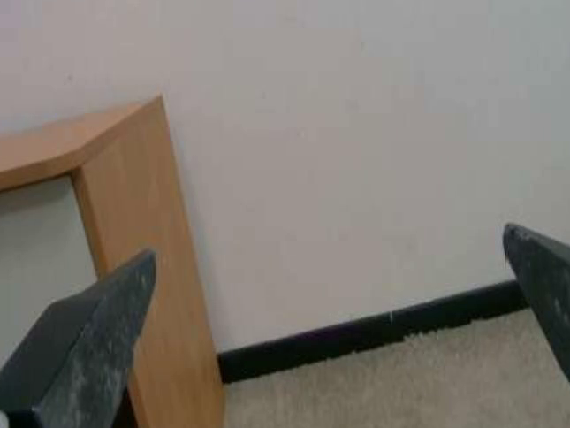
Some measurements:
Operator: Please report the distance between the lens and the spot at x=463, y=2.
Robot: about 74.0 centimetres
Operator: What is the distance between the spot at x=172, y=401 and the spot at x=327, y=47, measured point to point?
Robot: about 48.9 centimetres
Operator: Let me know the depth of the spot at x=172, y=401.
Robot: about 55.8 centimetres
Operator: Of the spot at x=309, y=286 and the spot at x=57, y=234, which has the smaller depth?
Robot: the spot at x=57, y=234
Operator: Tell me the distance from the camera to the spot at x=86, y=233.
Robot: about 42.5 centimetres
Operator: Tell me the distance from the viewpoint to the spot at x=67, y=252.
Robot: about 43.0 centimetres
